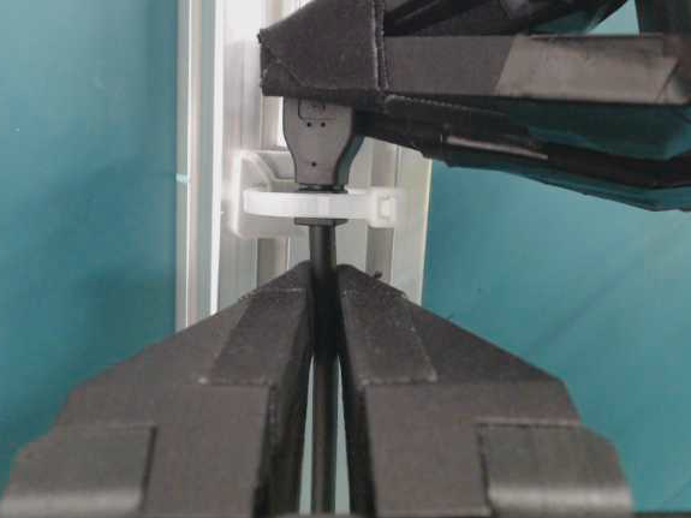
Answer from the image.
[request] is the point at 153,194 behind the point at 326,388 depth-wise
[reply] yes
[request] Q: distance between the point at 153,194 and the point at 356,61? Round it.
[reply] 0.09 m
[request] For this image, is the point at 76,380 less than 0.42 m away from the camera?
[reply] yes
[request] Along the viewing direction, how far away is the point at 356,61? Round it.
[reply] 0.12 m
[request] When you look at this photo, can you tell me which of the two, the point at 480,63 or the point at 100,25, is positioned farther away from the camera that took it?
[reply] the point at 100,25
